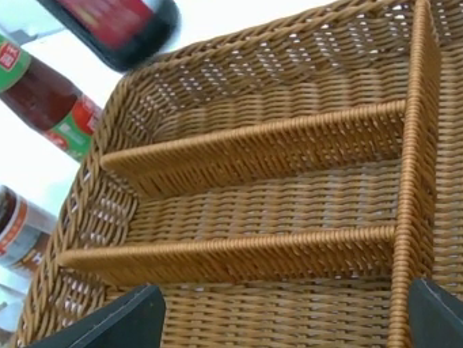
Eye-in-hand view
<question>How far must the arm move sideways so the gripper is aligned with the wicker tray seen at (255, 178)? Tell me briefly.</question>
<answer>Looks like 1.1 inches to the left.</answer>
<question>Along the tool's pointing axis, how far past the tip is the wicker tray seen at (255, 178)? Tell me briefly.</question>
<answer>Roughly 8.0 inches.</answer>
